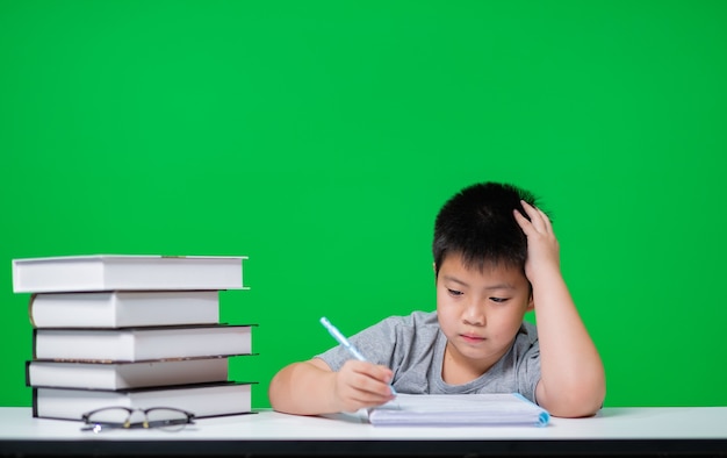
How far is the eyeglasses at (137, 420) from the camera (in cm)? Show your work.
Endpoints: (81, 420), (193, 414)
Real size ~ 15.7 cm
Apparent size = sqrt((193 - 81)**2 + (420 - 414)**2) = 112 px
Focal length ~ 1020 px
Depth = focal length * real size / apparent size = 1020 * 15.7 / 112 = 143.0 cm
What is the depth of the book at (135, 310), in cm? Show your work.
Endpoints: (30, 310), (219, 310)
Real size ~ 28.2 cm
Apparent size = 219 - 30 = 189 px
Depth = focal length * real size / apparent size = 1020 * 28.2 / 189 = 152.2 cm
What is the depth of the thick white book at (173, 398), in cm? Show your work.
Endpoints: (32, 405), (251, 399)
Real size ~ 32.9 cm
Apparent size = sqrt((251 - 32)**2 + (405 - 399)**2) = 219 px
Depth = focal length * real size / apparent size = 1020 * 32.9 / 219 = 153.2 cm
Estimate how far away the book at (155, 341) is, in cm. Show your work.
Endpoints: (33, 346), (251, 342)
Real size ~ 32.5 cm
Apparent size = sqrt((251 - 33)**2 + (346 - 342)**2) = 218 px
Depth = focal length * real size / apparent size = 1020 * 32.5 / 218 = 152.1 cm
